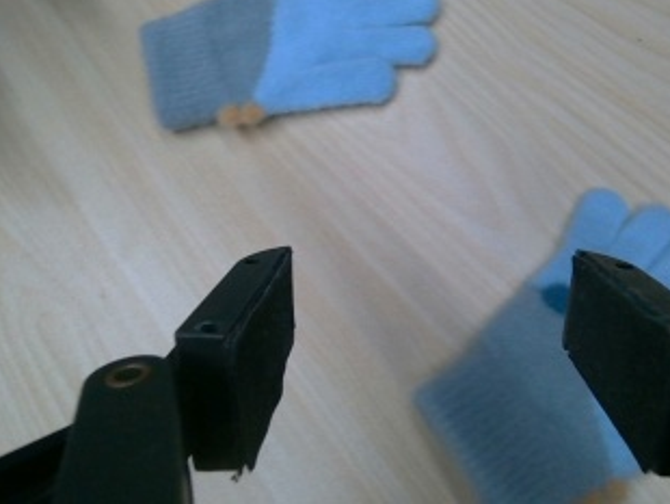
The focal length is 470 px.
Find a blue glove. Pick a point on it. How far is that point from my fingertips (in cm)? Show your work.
Where the fingertips would meet: at (421, 271), depth ≈ 11.2 cm
Blue glove: at (277, 48), depth ≈ 21.2 cm
Forward = object depth − fingertip depth = 21.2 − 11.2 = 10.0 cm
Right of the fingertips ≈ -5.7 cm
Down from the fingertips ≈ -9.5 cm
Total distance = √(forward² + right² + down²) = √(10.0² + (-5.7)² + (-9.5)²) = 14.9 cm
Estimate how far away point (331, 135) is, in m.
0.21
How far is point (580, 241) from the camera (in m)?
0.19
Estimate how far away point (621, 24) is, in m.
0.22
